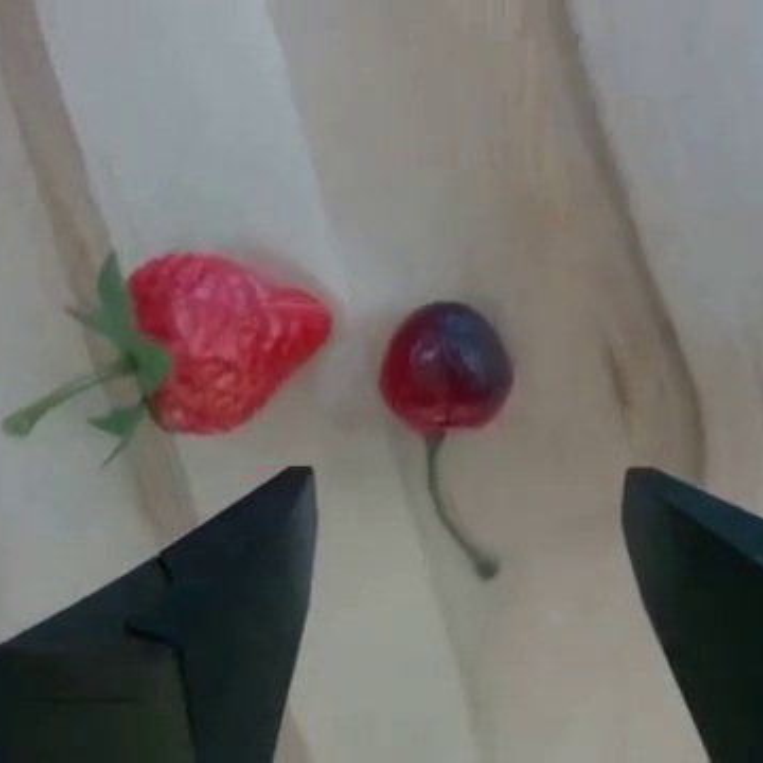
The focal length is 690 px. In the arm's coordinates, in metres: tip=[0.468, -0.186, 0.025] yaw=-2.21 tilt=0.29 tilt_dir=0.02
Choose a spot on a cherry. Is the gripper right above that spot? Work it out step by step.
Cherry: at (448, 367)
Where the gripper would land: (499, 459)
Error right in the image: about -0.007 m
Error up in the image: about 0.020 m
Image right, in the arm's axes = (cos(yaw), sin(yaw)) = (cos(-2.21), sin(-2.21)) = (-0.597, -0.803)
Image up, in the arm's axes = (-sin(yaw), cos(yaw)) = (0.803, -0.597)
Move = error right * image right + error up * image up = -0.007 * (-0.597, -0.803) + 0.020 * (0.803, -0.597) = (0.020, -0.006) m
New position = tip + move = (0.468, -0.186) + (0.020, -0.006) = (0.488, -0.192) m
Distance to move = sqrt(0.020^2 + (-0.006)^2) = 0.021 m
Lined up (within 0.02 m)? 0.021 >= 0.02, so no
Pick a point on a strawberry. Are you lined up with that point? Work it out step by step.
Strawberry: at (225, 342)
Where the gripper would land: (499, 459)
Error right in the image: about -0.041 m
Error up in the image: about 0.024 m
Image right, in the arm's axes = (cos(yaw), sin(yaw)) = (cos(-2.21), sin(-2.21)) = (-0.597, -0.803)
Image up, in the arm's axes = (-sin(yaw), cos(yaw)) = (0.803, -0.597)
Move = error right * image right + error up * image up = -0.041 * (-0.597, -0.803) + 0.024 * (0.803, -0.597) = (0.044, 0.019) m
New position = tip + move = (0.468, -0.186) + (0.044, 0.019) = (0.512, -0.167) m
Distance to move = sqrt(0.044^2 + 0.019^2) = 0.048 m
Lined up (within 0.02 m)? 0.048 >= 0.02, so no
